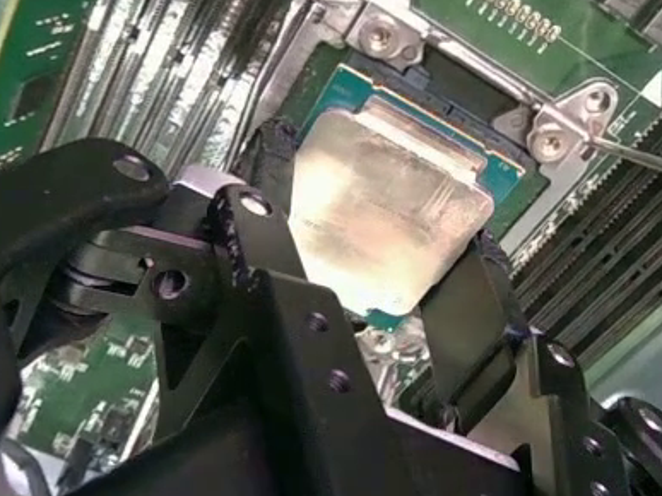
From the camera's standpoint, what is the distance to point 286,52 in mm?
148

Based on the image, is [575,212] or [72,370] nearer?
[575,212]

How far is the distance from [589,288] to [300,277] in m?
0.110

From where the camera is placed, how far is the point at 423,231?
145mm

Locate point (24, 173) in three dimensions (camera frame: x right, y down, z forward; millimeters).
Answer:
(-41, -10, 90)

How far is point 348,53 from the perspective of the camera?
148 millimetres

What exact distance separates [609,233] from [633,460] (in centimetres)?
8.1

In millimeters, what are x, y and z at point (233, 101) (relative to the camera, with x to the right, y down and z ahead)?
(-22, -33, 155)

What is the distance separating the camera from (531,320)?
18.9 cm

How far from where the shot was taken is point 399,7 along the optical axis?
0.457 feet

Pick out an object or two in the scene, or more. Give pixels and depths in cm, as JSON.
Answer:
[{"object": "cpu", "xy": [390, 207], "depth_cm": 14.2}]

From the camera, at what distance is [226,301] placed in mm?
98

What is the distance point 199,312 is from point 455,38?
8.2cm

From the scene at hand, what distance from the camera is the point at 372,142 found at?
5.30 inches

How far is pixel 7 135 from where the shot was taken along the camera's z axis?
138mm

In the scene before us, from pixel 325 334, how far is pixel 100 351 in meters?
0.136

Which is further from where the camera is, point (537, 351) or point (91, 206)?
point (537, 351)

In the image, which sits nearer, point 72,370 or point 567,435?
point 567,435
